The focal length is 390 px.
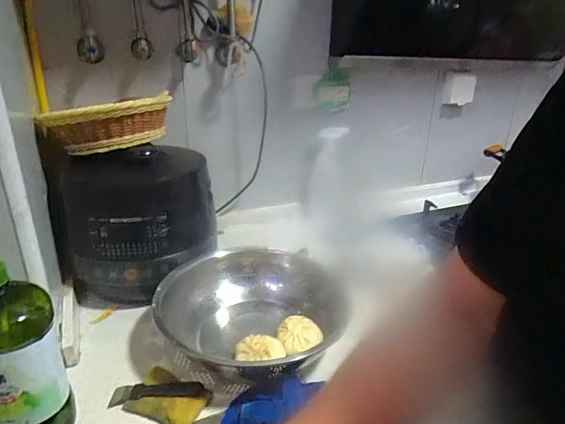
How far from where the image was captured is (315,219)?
4.150ft

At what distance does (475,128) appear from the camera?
1367 millimetres

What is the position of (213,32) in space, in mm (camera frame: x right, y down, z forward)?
(-161, -417, 899)

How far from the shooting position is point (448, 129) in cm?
133.8

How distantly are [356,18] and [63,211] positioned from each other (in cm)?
98.8

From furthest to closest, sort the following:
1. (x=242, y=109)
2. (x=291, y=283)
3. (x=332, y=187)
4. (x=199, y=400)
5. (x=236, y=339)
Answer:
1. (x=332, y=187)
2. (x=242, y=109)
3. (x=291, y=283)
4. (x=236, y=339)
5. (x=199, y=400)

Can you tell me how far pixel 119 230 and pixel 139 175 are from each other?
103mm

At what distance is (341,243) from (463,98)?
0.634 meters

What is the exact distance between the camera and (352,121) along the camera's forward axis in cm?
116.1

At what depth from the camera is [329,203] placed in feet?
4.201

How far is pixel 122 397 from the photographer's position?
0.534 metres

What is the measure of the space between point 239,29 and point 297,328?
2.383 ft

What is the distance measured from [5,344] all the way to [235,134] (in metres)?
0.970

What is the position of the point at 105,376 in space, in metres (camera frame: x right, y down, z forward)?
(-0.263, 0.245, 0.574)

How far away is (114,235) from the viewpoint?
66.0cm

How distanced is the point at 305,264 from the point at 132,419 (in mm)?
408

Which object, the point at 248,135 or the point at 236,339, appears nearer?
the point at 236,339

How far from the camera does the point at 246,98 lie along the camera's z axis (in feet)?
3.532

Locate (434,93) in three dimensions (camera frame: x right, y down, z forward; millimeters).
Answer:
(489, -381, 1240)

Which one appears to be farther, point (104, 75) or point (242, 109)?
point (242, 109)

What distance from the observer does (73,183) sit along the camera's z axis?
25.93 inches

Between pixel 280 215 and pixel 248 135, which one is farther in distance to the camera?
pixel 248 135

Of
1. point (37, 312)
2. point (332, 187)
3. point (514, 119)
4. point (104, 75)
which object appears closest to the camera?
point (37, 312)
